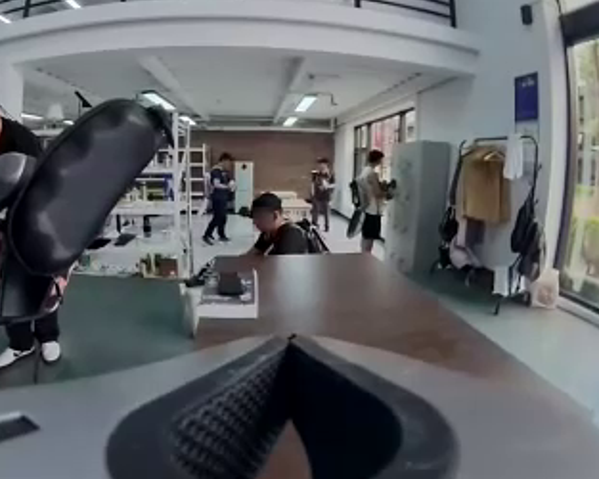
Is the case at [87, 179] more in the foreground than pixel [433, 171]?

yes

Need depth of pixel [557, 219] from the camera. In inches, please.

about 86.7 inches

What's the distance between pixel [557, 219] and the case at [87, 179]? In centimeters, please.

about 327.7 centimeters

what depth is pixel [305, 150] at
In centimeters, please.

about 556.6 centimeters

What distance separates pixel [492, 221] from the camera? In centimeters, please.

about 267.6 centimeters

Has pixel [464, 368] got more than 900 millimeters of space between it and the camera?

no

